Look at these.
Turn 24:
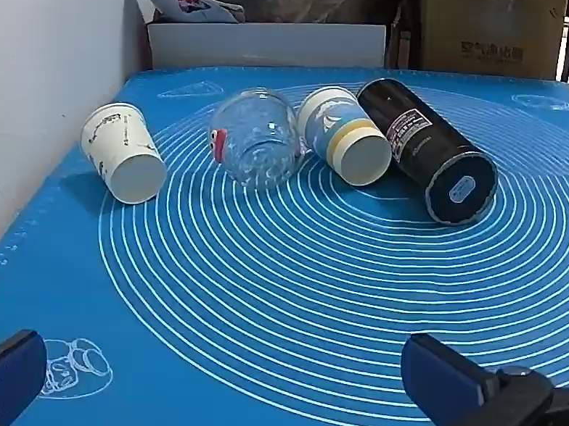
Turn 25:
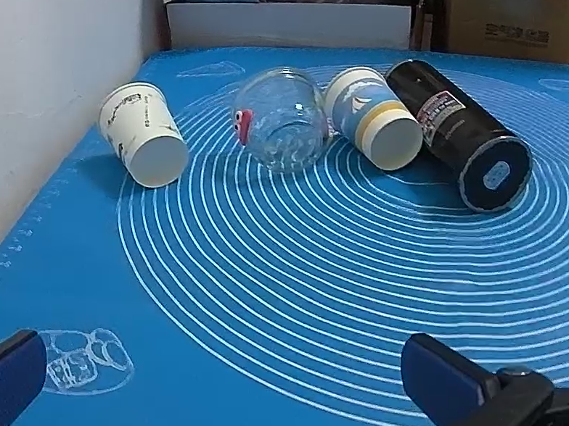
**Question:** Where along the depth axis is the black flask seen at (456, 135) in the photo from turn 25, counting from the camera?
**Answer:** The black flask seen at (456, 135) in the photo from turn 25 sits about 39 centimeters away.

